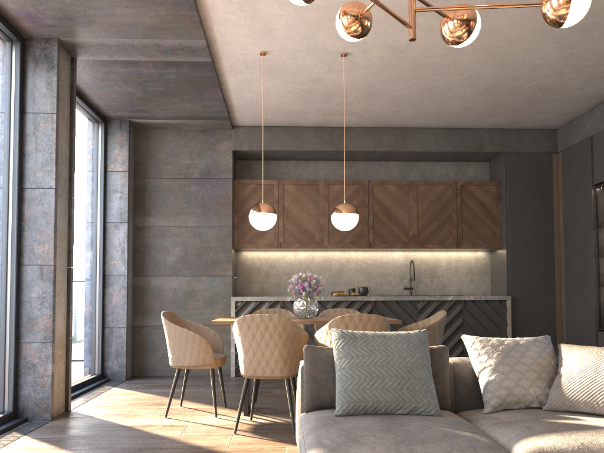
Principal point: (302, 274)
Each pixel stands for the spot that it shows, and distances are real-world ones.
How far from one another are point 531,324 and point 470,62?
3331 mm

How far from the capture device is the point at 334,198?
6567 mm

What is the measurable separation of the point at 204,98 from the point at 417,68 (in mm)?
2157

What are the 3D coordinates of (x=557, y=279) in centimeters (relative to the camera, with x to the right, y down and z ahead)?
(316, 6, 646)

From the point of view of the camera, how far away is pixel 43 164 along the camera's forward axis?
4.08 metres

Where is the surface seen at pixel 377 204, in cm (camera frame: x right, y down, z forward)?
(96, -88, 658)

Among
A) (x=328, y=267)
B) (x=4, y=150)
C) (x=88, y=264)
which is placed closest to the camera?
(x=4, y=150)

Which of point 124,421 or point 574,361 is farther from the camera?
point 124,421

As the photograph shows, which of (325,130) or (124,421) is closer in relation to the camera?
(124,421)

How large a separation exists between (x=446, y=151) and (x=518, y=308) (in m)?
2.13

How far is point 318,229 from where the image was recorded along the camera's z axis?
6542 mm

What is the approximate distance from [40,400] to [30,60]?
2668mm

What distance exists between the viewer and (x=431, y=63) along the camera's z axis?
185 inches

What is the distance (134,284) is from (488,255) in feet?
15.0

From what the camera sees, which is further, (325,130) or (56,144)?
(325,130)

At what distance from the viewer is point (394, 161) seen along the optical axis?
22.8ft

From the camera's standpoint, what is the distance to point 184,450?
324 centimetres

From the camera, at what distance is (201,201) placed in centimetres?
636

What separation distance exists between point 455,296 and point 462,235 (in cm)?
84

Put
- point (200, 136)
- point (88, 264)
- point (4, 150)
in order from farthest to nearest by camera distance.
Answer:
point (200, 136) > point (88, 264) > point (4, 150)

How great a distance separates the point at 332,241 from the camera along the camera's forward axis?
6542mm

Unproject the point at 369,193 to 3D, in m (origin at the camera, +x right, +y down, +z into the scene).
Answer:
(0.85, -1.02, 6.58)

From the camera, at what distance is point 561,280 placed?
21.2 ft
